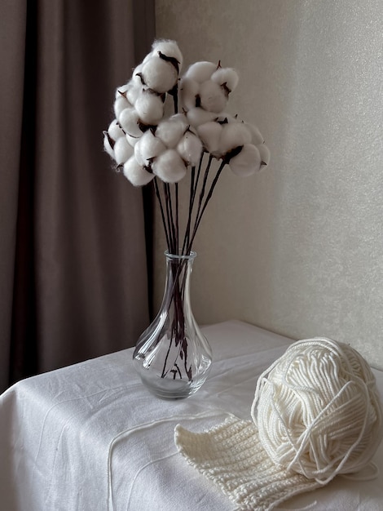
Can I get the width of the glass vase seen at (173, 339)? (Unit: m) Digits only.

0.101

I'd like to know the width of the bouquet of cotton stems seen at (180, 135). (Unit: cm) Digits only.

20.5

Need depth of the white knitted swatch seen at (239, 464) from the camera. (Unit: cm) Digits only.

100.7

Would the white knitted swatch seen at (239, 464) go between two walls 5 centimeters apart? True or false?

False

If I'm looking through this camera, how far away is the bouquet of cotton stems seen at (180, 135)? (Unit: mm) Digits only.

1032

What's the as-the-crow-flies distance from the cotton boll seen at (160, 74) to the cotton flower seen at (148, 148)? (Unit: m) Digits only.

0.098

